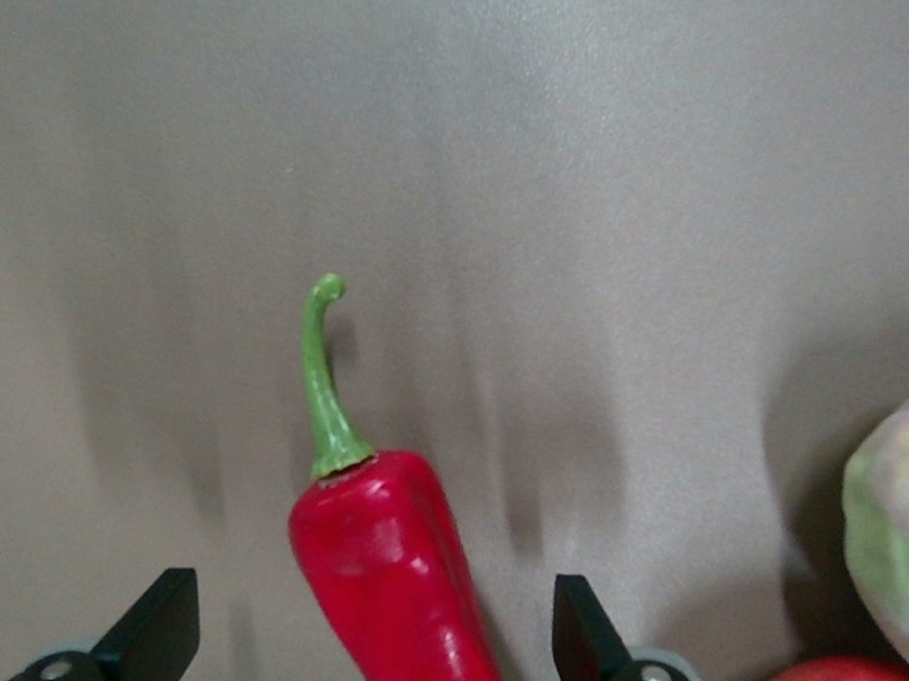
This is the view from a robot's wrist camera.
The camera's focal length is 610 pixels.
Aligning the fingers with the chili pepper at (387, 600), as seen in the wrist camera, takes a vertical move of 1.4 centimeters up.
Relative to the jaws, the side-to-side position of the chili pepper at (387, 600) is 0.4 centimeters right.
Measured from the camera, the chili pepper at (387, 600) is 13.9 centimeters away.
